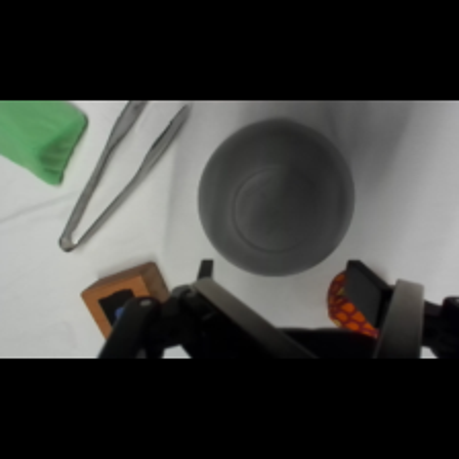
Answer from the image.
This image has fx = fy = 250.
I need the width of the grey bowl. 148 millimetres
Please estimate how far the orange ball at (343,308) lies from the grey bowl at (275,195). 145 millimetres
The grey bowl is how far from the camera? 227 millimetres
